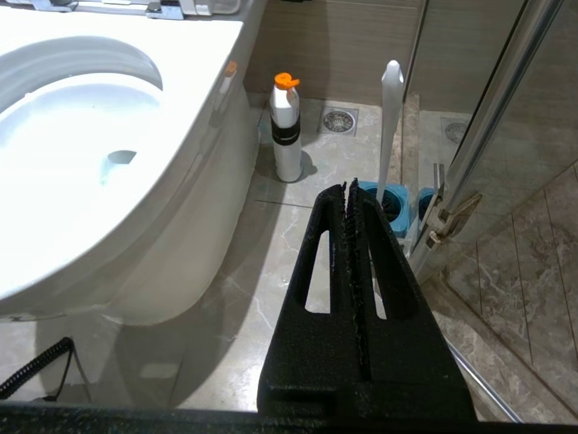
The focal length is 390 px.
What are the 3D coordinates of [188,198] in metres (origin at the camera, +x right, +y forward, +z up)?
(-0.146, 0.567, 0.027)

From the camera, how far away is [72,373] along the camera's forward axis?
2.377 ft

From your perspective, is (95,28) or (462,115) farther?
(95,28)

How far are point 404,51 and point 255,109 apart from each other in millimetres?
404

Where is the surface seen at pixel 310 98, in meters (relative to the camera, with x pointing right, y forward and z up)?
(0.056, 1.061, 0.323)

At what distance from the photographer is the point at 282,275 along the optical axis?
2.572 ft

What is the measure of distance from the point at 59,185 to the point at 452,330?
0.694 m

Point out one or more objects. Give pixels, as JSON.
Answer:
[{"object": "toilet brush", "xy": [391, 127]}, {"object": "coiled black cord", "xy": [29, 372]}]

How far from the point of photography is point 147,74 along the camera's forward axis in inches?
23.25

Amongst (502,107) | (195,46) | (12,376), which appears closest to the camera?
(502,107)

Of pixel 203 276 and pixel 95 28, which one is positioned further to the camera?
pixel 203 276

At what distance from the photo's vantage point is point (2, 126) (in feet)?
1.910

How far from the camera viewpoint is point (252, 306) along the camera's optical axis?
0.757 meters

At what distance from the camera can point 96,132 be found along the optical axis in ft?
2.183

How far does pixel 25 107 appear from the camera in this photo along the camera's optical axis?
602 mm

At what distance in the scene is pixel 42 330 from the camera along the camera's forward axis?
0.771 m

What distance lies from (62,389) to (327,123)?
81.2cm

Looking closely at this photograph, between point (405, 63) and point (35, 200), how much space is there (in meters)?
0.813
